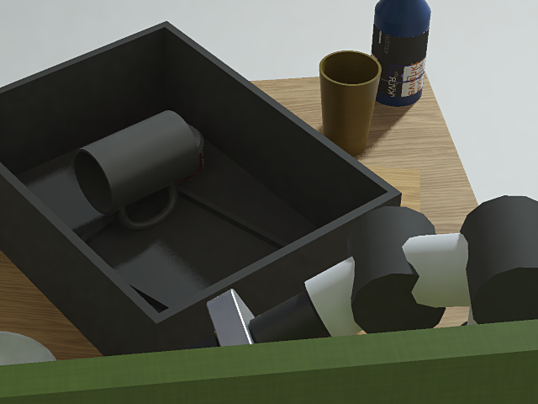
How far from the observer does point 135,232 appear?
4.880 feet

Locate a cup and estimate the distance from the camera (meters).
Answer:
(348,98), 1.542 meters

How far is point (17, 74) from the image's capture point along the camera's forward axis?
2.983 meters

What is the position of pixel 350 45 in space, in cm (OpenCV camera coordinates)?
(18.5, -35.2, 309.7)

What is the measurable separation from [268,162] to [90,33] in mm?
1670

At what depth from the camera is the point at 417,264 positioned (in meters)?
1.093

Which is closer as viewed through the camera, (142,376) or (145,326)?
(142,376)

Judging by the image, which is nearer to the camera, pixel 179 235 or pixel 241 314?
pixel 241 314

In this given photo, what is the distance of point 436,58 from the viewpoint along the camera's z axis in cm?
306.5

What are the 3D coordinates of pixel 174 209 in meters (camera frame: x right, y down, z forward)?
(-0.105, 0.009, 1.518)

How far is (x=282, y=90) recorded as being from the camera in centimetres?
170.9

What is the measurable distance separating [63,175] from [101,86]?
0.111m

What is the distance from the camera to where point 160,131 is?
1.458m

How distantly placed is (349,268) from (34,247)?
0.398 metres

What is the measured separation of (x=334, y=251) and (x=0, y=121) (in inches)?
16.40

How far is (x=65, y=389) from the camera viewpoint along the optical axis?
625 mm

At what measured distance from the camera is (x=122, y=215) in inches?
57.72

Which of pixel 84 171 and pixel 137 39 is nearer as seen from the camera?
pixel 84 171
